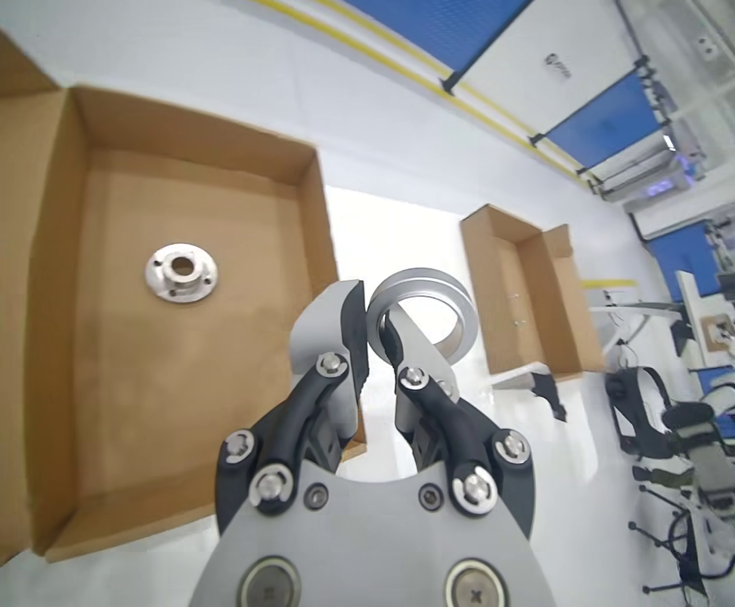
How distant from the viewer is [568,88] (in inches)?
88.63

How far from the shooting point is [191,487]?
8.13 inches

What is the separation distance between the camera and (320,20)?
4.701 ft

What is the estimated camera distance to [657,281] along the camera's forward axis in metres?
4.327

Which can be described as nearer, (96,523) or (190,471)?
(96,523)

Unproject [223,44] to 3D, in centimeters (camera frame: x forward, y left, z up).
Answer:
(114.0, 64.2, 116.2)

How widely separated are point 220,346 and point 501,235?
58.7cm

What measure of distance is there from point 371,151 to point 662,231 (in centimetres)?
555.8

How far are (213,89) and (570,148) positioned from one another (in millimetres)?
3746

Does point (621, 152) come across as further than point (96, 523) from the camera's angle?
Yes

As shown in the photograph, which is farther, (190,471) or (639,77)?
(639,77)

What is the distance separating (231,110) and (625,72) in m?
3.269

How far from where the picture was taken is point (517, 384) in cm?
42.6

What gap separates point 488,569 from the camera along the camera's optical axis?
0.049 meters

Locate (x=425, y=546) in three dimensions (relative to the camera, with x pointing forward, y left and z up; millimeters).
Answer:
(52, -12, -48)

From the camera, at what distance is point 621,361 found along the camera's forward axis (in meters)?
2.767

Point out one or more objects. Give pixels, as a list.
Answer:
- broad silver metal ring (468, 322)

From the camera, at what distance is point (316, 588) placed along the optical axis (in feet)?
0.153
